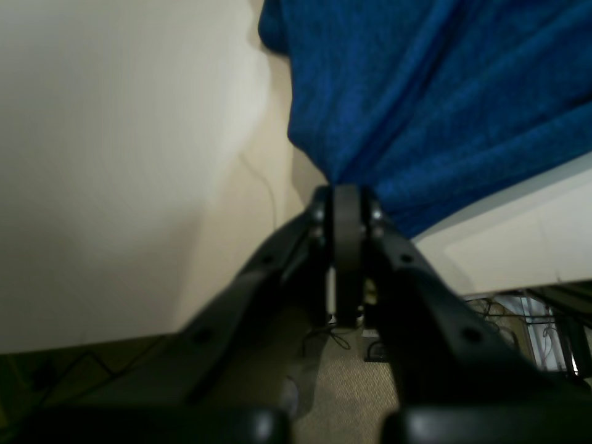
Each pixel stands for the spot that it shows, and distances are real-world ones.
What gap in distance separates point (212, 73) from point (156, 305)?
0.141 meters

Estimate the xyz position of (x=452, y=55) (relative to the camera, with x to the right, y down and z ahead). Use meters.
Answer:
(0.073, -0.078, 0.149)

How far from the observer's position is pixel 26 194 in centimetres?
26.1

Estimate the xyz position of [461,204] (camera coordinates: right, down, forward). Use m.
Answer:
(0.074, -0.008, 0.142)

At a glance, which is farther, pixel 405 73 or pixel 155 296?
pixel 155 296

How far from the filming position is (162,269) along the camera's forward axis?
0.696 ft

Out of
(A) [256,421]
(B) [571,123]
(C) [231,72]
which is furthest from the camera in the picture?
(C) [231,72]

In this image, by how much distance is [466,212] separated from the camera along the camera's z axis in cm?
14.6

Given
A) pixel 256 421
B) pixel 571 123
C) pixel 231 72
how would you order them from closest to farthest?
pixel 256 421 → pixel 571 123 → pixel 231 72

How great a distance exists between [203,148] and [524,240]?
0.176 metres

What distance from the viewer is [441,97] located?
146 millimetres

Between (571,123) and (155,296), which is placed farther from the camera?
(155,296)

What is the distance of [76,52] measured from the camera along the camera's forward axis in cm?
25.0

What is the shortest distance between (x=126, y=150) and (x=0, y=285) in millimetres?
143

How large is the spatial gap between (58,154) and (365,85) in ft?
0.715

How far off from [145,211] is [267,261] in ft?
0.516

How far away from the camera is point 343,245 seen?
9.8 cm

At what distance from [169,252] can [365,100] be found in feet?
0.468

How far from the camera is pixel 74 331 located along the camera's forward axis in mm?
236

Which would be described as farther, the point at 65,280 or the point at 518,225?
the point at 65,280

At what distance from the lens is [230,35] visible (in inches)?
7.97

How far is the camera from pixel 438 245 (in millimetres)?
150

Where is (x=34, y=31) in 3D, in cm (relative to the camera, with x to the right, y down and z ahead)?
(-18.7, -13.8, 26.8)
